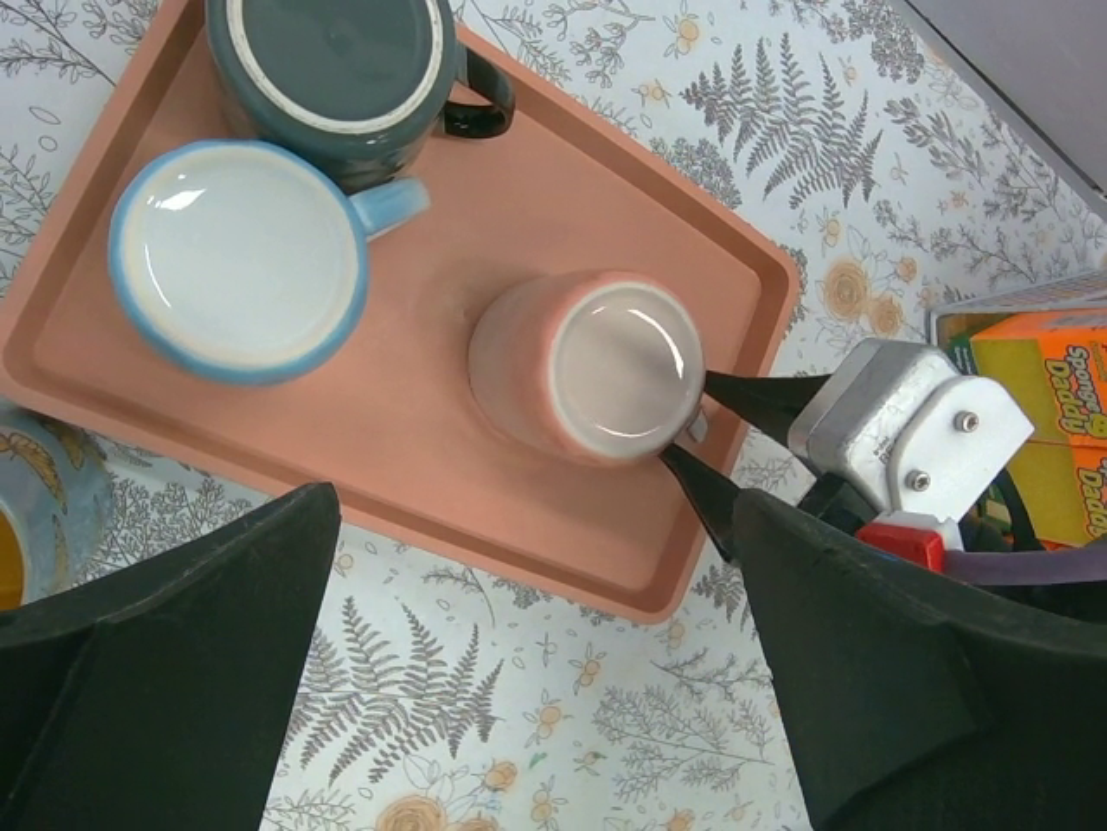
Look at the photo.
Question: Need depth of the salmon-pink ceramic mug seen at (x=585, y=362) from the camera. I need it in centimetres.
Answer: 27.5 centimetres

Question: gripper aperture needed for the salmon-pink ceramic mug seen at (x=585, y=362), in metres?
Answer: 0.076 metres

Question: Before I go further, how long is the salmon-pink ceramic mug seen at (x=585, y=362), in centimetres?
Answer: 11.0 centimetres

